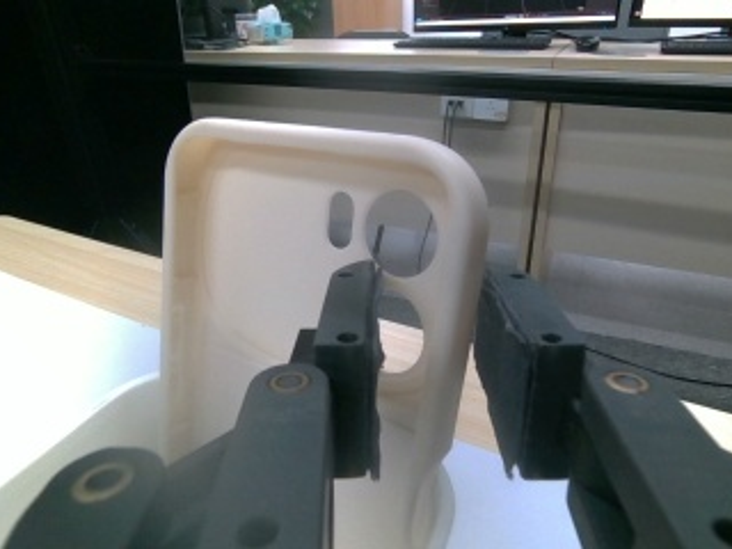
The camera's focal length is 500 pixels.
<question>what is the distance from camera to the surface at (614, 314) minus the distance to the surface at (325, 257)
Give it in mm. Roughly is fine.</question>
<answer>~1262 mm</answer>
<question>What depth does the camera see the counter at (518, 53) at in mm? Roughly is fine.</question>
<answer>~1202 mm</answer>
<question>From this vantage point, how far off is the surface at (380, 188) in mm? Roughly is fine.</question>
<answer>~89 mm</answer>
